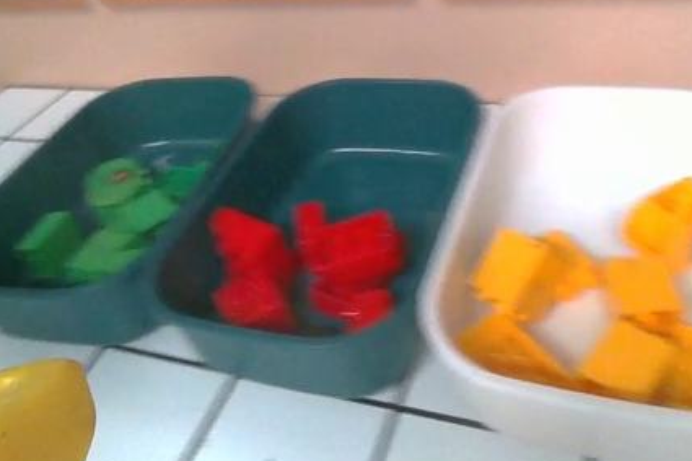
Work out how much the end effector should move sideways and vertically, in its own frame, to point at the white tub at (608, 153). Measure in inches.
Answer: Go 6.0 in to the right and 5.2 in down.
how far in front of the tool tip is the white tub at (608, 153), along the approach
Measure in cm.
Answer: 33.7 cm from the fingertips.
